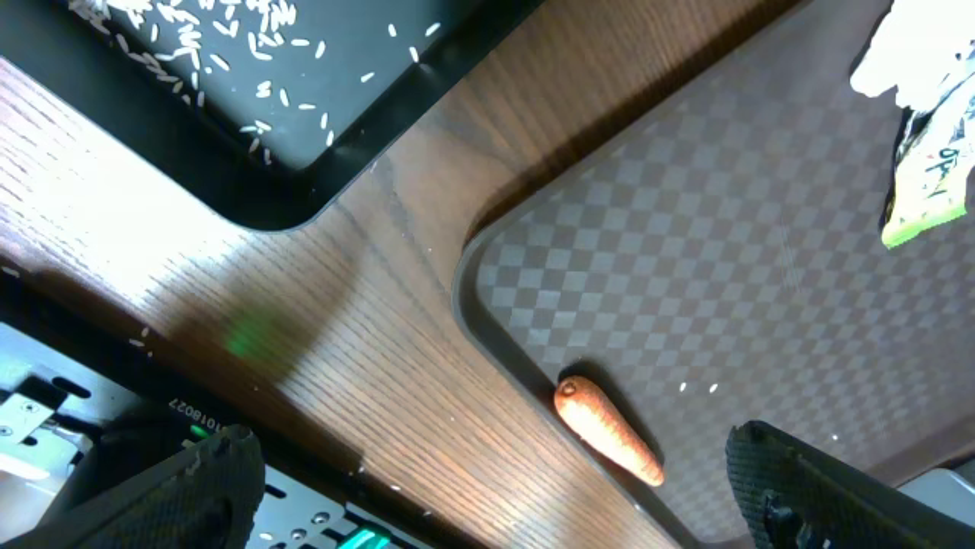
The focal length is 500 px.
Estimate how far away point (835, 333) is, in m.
0.325
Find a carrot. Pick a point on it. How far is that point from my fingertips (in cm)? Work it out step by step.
Where the fingertips would meet: at (485, 451), depth ≈ 9.5 cm
Carrot: at (590, 414), depth ≈ 28.7 cm
Ahead = object depth − fingertip depth = 28.7 − 9.5 = 19.2 cm
Right of the fingertips ≈ 5.9 cm
Down from the fingertips ≈ 4.6 cm
Distance = √(ahead² + right² + down²) = √(19.2² + 5.9² + 4.6²) = 20.6 cm
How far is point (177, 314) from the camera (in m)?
0.241
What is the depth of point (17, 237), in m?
0.210
